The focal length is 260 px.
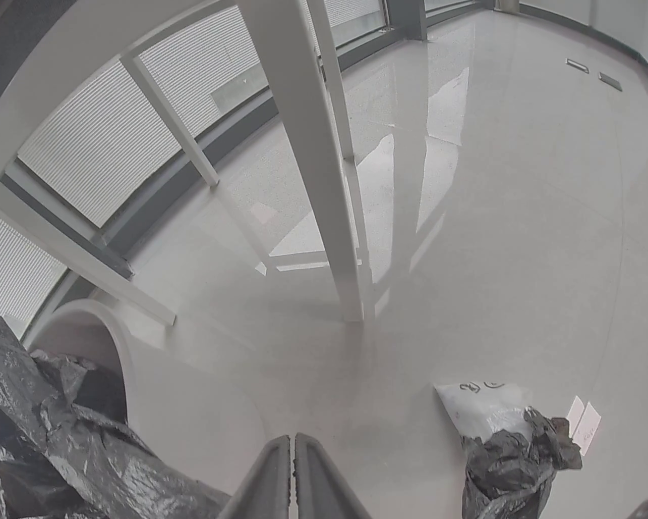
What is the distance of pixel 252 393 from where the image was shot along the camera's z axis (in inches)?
12.51

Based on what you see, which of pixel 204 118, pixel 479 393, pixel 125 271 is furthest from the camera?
pixel 204 118

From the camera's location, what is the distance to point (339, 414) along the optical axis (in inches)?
11.34

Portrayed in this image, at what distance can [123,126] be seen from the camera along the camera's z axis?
1.583 feet

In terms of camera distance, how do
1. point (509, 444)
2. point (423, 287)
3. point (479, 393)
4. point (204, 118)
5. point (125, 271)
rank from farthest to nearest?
1. point (204, 118)
2. point (125, 271)
3. point (423, 287)
4. point (479, 393)
5. point (509, 444)

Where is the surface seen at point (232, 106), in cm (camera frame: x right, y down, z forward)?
(-23.7, -42.7, 64.5)

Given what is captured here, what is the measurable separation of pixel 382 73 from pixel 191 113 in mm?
568

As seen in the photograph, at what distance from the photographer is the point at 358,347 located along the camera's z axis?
1.088 feet

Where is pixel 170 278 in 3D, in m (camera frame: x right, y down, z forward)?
(-0.302, 0.030, 0.456)

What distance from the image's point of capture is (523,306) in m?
0.317

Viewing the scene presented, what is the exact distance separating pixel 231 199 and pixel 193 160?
0.136 meters

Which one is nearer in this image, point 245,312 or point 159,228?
point 245,312

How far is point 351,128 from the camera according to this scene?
588mm

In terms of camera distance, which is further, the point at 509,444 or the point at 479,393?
the point at 479,393

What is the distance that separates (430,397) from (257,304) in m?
0.281

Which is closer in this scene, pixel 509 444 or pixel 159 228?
pixel 509 444

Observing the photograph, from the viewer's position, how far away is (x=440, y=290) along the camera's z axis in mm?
353

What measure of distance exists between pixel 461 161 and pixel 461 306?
30.1 cm

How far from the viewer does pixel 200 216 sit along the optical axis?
1.735 feet

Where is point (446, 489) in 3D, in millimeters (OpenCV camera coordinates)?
(153, 255, 216)

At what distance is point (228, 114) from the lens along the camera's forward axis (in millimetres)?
635

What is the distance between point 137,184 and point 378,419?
0.722m

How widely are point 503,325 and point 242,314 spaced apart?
0.381m
